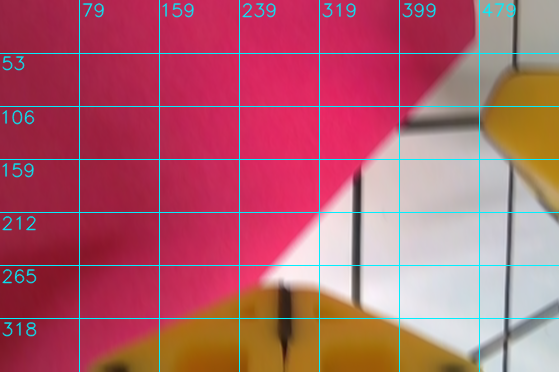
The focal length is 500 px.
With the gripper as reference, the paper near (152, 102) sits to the left.
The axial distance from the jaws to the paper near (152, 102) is 3.8 cm.
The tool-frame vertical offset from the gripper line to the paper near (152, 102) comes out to 2.6 cm up.
